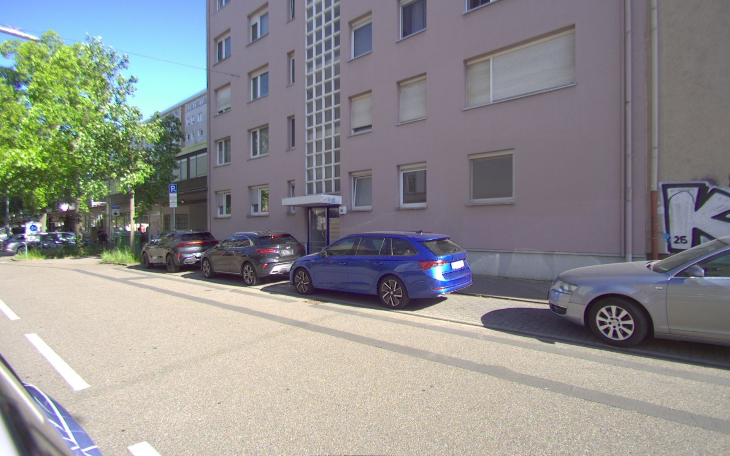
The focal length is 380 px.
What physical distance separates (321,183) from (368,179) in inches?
108

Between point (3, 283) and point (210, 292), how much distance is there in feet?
24.0

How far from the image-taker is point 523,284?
366 inches

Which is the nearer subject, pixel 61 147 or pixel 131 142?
pixel 131 142

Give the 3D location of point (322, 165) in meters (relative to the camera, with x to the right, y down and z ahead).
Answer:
(-1.63, -2.62, 16.63)

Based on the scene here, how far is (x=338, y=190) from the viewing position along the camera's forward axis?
14824mm

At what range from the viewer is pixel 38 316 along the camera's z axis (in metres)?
6.83

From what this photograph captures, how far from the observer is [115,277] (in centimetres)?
1343

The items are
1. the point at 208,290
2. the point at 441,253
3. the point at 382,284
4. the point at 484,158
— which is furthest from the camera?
the point at 484,158

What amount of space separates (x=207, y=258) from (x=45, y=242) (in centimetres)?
1912

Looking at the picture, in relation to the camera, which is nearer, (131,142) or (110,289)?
(110,289)

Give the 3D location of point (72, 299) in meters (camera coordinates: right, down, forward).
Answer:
(-6.57, 1.61, 8.67)

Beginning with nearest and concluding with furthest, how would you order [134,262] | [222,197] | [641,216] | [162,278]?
[641,216]
[162,278]
[134,262]
[222,197]

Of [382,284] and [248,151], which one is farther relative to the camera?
[248,151]

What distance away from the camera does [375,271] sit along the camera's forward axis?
300 inches

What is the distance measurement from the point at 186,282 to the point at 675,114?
43.4 feet

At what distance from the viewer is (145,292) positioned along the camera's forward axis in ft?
31.9

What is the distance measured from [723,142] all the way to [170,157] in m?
22.9

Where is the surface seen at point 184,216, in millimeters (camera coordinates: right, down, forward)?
(-13672, -780, 29632)

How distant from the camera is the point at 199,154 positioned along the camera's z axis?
26.9 metres

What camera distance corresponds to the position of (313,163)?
15.6 meters

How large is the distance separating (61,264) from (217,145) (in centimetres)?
997

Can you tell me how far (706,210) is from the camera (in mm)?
7654
